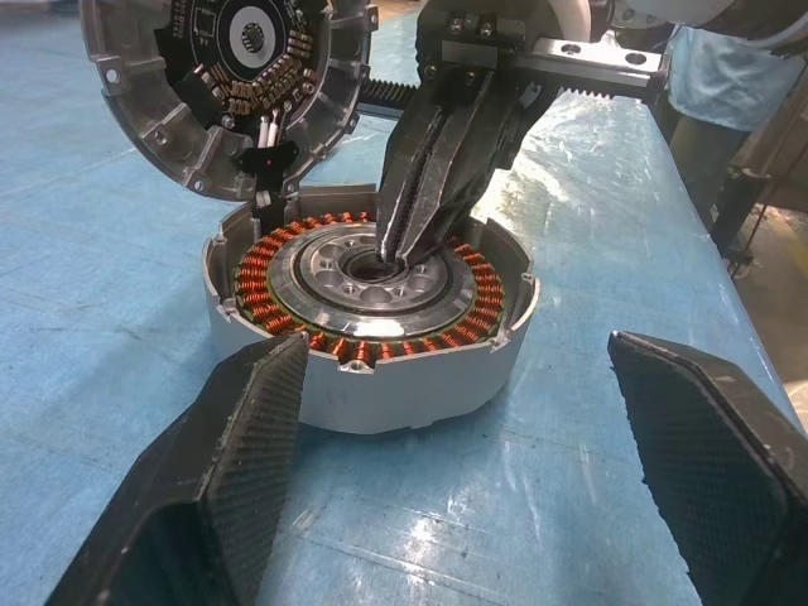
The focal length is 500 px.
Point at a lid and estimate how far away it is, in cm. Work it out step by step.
Position in the image: (192, 70)
Endpoints: (107, 100), (356, 100)
Apparent size = 356 − 107 = 249 px
Actual size ≈ 6.9 cm
Distance = focal length × actual size ÷ apparent size = 500 × 6.9 ÷ 249 = 13.9 cm
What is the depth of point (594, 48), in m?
0.145
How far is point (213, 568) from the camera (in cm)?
6.2
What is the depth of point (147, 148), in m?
0.124
